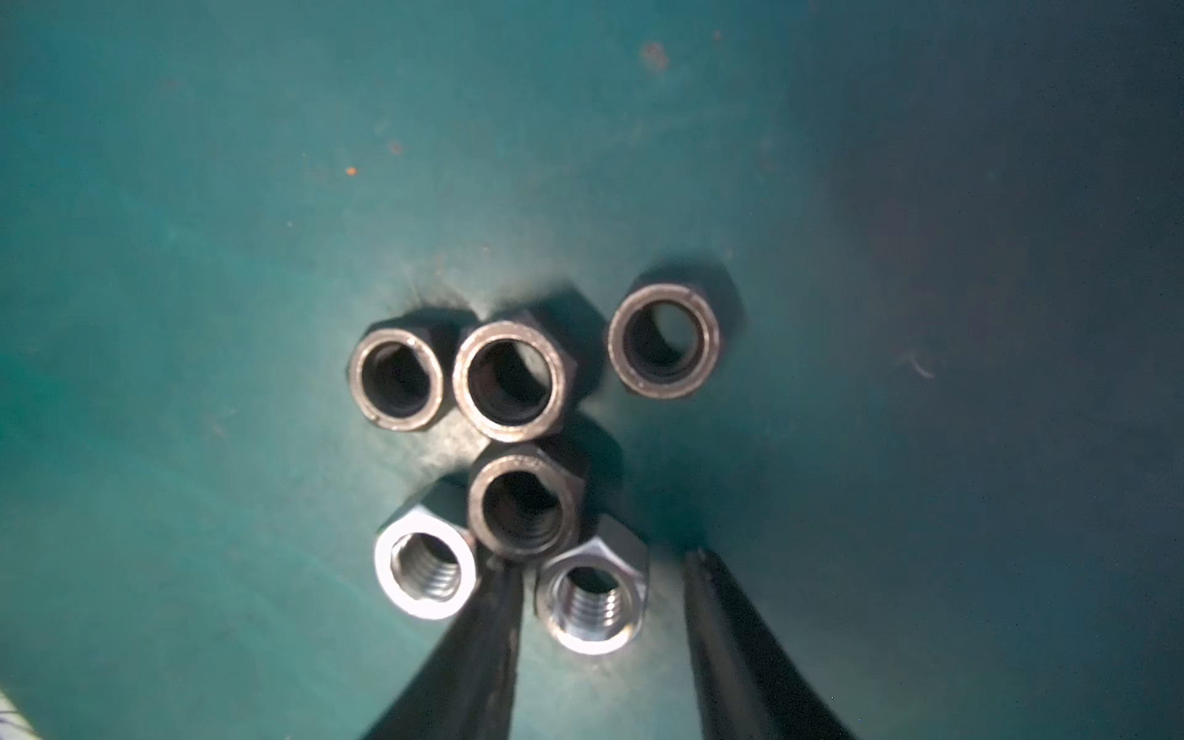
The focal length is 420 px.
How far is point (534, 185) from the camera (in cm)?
8.5
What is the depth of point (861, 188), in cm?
7.8
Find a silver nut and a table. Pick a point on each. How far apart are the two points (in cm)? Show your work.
Silver nut: at (592, 598), depth ≈ 9.6 cm
Table: at (192, 255), depth ≈ 9.6 cm
Offset in the image plane ≈ 11.9 cm
Depth offset = 9.6 - 9.6 = 0.0 cm
Total distance = √(offset in the image plane² + depth offset²) = √(11.9² + 0.0²) = 11.9 cm
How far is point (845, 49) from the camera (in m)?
0.07
